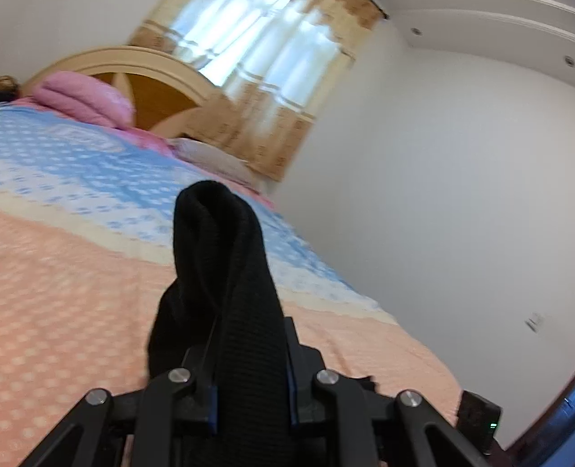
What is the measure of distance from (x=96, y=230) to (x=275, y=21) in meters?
1.97

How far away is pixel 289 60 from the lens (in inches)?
70.45

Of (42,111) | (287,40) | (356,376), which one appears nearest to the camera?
(356,376)

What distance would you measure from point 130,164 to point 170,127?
0.94 metres

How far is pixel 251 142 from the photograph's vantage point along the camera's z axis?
196.3 centimetres

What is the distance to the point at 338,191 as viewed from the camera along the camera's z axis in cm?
238.1

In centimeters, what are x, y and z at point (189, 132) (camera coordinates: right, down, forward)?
(-65.0, -70.1, 171.4)

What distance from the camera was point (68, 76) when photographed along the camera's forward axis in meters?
0.93

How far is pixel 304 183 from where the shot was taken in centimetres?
241.5

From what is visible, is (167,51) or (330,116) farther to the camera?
(330,116)

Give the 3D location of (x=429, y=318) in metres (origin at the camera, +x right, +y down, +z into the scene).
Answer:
(0.858, 0.477, 1.429)

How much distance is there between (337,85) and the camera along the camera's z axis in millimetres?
2124

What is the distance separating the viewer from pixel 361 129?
2.37 meters

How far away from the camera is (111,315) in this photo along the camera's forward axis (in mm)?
294

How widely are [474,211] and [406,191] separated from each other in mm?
554

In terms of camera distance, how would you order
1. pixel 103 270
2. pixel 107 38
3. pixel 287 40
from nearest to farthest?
pixel 103 270, pixel 107 38, pixel 287 40

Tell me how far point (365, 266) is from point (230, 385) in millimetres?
1959

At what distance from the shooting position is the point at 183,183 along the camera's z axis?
102.8 centimetres

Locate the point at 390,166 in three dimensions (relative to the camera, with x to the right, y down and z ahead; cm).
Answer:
(81.7, -52.7, 202.6)

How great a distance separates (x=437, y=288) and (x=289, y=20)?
2.09 m

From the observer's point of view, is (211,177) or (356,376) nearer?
(356,376)

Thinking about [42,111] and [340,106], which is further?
[340,106]

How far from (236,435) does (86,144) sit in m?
1.08
